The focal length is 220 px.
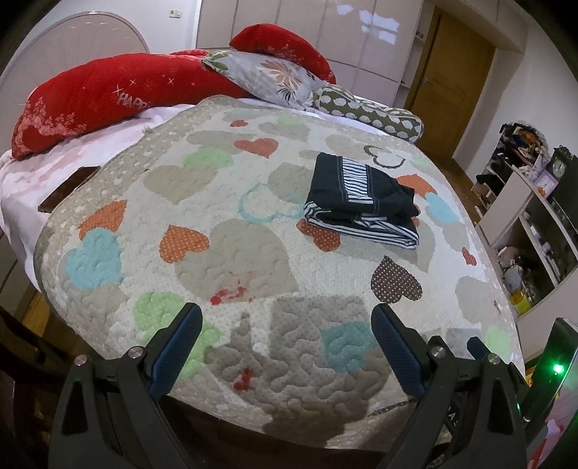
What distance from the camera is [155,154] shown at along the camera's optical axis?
35.6cm

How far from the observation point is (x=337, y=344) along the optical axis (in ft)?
0.626

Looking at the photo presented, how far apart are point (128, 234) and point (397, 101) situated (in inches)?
117.05

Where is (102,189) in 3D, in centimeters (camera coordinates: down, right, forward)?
(-8.8, -31.1, 26.8)

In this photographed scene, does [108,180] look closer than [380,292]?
No

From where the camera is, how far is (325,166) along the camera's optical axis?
0.315 metres

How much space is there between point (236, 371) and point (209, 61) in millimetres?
852

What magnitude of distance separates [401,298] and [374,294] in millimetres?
39

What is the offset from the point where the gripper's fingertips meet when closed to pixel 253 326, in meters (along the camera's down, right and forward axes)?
(0.043, -0.031, 0.062)

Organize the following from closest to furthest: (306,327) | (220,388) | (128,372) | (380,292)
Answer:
(128,372), (220,388), (306,327), (380,292)

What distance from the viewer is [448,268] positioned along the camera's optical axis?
280 mm

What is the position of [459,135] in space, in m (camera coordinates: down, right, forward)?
(-1.465, 2.375, 2.100)

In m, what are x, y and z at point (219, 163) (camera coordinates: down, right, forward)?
(-0.137, -0.119, 0.360)

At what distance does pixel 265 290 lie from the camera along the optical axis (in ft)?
0.711

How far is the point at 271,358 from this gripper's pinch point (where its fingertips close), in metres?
0.087

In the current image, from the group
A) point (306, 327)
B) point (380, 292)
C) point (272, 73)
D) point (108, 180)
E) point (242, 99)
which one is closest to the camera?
point (306, 327)

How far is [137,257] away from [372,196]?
11.98 inches

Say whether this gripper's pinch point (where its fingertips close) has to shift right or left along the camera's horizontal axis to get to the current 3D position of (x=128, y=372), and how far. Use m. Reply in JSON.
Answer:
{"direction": "left", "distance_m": 0.055}

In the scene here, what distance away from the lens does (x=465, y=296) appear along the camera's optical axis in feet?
0.815

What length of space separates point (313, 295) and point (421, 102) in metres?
3.005

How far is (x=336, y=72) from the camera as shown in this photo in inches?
63.56

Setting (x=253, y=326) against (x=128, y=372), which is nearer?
(x=128, y=372)

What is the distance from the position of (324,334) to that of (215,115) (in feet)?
1.939

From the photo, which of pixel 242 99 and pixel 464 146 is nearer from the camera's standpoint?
pixel 242 99

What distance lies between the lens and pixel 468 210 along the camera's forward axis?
164.0 cm

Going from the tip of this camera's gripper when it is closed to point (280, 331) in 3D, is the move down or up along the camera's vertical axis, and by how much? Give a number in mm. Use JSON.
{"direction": "down", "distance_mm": 48}

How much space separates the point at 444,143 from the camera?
2.265 metres
